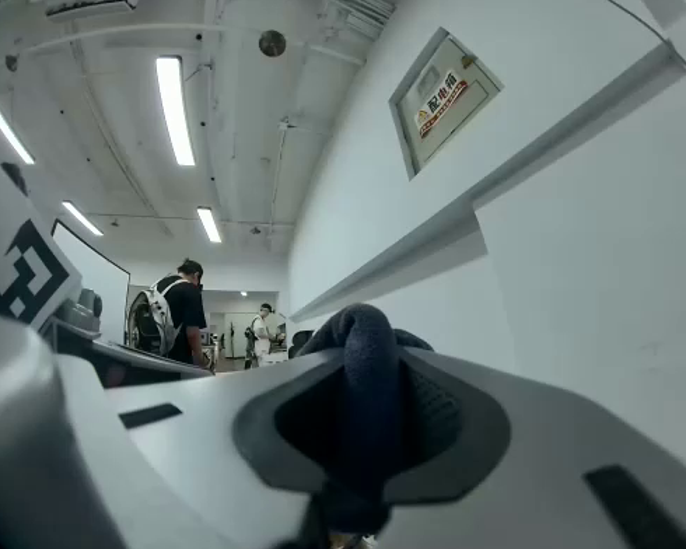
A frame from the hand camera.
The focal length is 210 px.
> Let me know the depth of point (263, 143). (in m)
~2.18 metres
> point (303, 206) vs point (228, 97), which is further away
Point (303, 206)
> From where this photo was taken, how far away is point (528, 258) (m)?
~0.39 metres
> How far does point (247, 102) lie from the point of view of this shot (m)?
~1.64 metres
